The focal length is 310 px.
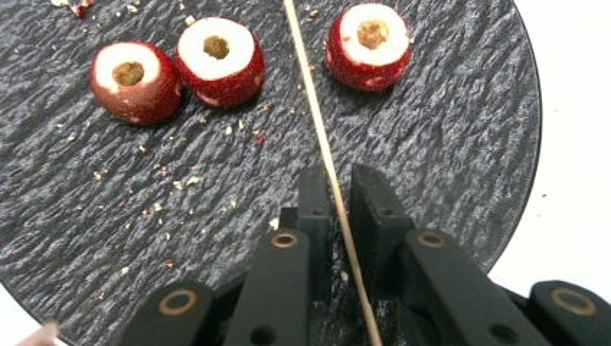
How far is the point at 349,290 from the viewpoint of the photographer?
0.090 metres

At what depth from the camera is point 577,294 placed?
0.181ft

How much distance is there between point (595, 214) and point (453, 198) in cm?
6.8

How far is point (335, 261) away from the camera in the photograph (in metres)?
0.092

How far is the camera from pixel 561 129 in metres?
0.134

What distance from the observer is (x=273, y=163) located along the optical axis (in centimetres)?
11.9

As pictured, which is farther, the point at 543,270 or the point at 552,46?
the point at 552,46

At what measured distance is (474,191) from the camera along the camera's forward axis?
0.355 feet

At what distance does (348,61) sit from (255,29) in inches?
1.90

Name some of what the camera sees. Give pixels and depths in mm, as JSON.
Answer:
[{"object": "wooden skewer", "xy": [322, 144], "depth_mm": 121}]

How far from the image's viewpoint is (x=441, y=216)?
0.107 m

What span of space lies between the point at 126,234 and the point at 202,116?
0.051 m

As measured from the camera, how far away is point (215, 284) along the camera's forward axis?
10.3cm

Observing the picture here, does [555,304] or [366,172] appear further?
[366,172]

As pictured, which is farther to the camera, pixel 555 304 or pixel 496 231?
pixel 496 231

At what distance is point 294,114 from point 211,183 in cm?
4.2

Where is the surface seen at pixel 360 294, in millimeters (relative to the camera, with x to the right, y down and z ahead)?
(16, 35, 91)

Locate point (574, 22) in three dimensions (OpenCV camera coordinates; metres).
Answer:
(0.127, -0.072, 0.148)
